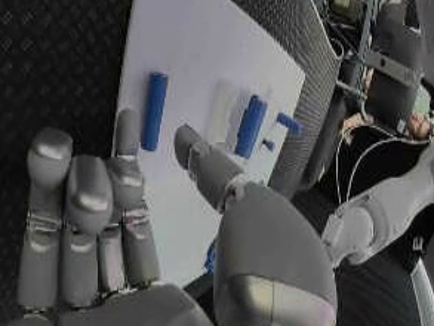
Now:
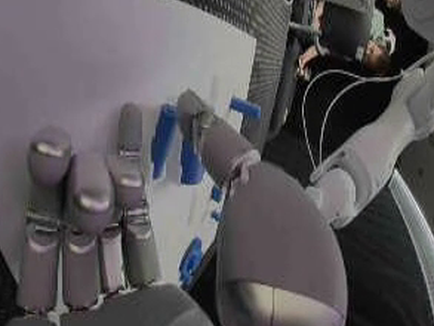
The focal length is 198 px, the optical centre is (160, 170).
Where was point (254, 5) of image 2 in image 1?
[305, 45]
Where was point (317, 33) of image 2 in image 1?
[363, 97]
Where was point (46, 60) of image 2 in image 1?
[186, 20]
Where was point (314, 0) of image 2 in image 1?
[365, 66]
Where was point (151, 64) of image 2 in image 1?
[235, 56]
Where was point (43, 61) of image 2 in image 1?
[184, 19]
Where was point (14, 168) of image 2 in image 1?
[150, 70]
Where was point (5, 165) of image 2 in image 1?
[146, 64]
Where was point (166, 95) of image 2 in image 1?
[239, 83]
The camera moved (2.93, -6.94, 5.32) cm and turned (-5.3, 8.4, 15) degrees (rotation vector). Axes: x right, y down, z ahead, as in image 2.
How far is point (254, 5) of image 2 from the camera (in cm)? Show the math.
Match in image 1: (305, 45)
Lens distortion: too large to triangulate
Depth ≈ 25.8 cm
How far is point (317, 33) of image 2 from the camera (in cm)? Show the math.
Match in image 1: (363, 97)
Lens distortion: too large to triangulate
Depth ≈ 82.1 cm
